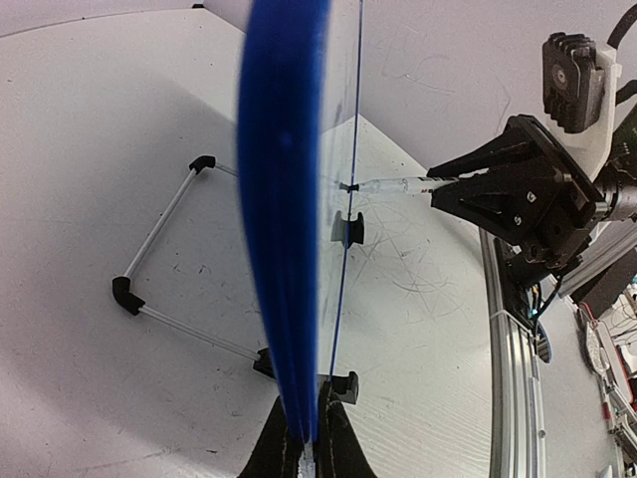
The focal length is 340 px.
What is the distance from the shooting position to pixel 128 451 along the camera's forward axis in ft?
0.437

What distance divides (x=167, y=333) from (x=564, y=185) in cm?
25.8

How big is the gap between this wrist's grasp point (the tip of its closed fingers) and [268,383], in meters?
0.122

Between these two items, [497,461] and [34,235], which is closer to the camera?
[34,235]

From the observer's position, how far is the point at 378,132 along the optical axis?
0.592 m

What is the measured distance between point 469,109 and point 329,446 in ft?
2.070

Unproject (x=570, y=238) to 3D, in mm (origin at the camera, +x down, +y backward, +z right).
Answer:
(4, -168, 162)

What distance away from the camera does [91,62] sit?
294mm

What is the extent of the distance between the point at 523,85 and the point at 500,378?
1.621 feet

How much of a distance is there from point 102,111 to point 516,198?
347 millimetres

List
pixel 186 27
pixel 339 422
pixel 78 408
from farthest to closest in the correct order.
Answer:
pixel 186 27 → pixel 78 408 → pixel 339 422

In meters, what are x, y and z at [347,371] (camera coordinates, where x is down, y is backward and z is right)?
(0.105, -0.240, 0.028)

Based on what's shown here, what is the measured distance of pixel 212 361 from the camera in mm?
193

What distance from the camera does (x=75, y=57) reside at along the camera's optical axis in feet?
0.932

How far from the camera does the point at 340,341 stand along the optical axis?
256mm

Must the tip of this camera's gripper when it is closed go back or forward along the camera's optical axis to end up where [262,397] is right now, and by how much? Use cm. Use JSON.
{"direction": "forward", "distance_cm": 10.1}

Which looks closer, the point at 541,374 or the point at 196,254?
the point at 196,254

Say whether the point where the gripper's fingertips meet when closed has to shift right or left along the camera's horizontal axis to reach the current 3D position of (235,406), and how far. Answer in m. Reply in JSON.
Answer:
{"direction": "left", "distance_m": 0.045}

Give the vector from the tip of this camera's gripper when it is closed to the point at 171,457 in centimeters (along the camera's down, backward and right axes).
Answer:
(6.8, -5.0, -7.4)

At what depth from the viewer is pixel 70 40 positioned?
0.295 metres

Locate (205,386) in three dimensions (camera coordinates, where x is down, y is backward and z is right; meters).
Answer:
(0.091, -0.181, -0.062)

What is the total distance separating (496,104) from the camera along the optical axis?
20.88 inches

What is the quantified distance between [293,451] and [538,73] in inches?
26.30

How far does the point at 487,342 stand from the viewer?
0.373m

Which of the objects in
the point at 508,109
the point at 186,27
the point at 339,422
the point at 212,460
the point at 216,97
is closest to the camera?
the point at 339,422

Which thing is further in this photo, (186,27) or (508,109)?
(508,109)

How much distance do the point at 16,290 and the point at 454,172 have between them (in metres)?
0.273
